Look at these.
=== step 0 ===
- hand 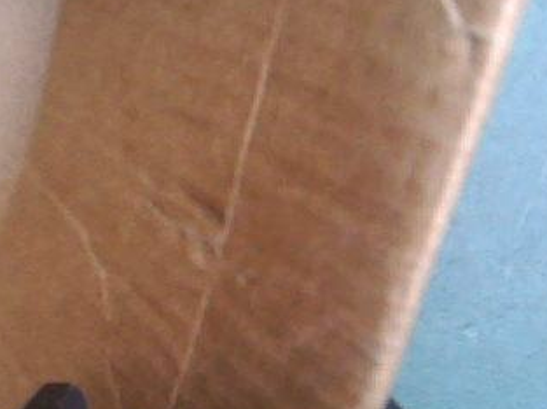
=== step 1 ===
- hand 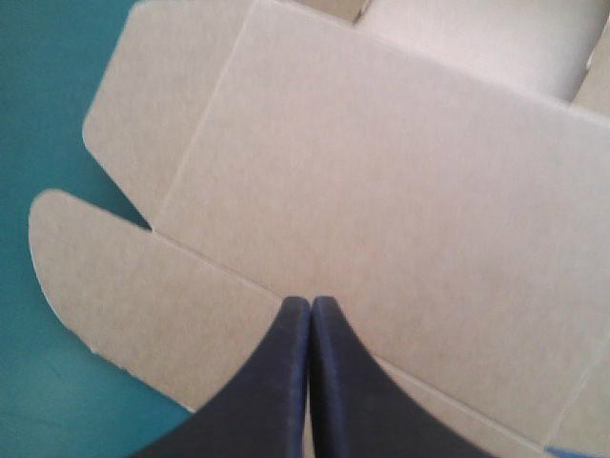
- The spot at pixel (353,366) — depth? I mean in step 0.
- Approximately 9.6 cm.
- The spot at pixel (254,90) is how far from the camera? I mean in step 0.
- Approximately 11.3 cm.
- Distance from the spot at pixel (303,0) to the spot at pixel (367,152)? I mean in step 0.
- Approximately 2.3 cm.
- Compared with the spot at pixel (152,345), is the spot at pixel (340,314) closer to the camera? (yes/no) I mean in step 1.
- Yes.
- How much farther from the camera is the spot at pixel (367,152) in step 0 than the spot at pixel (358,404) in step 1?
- 2.3 cm.
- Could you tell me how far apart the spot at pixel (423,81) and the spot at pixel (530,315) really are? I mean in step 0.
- Approximately 12.6 cm.
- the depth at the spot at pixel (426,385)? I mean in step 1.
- Approximately 29.1 cm.
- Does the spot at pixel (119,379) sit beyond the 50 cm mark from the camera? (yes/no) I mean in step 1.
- No.
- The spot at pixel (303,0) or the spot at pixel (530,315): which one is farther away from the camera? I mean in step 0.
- The spot at pixel (530,315).
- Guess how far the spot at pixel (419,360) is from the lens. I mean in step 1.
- Approximately 28.8 cm.
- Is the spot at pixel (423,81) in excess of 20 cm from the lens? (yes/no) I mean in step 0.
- No.
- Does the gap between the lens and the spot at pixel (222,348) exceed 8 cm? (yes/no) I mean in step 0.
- Yes.
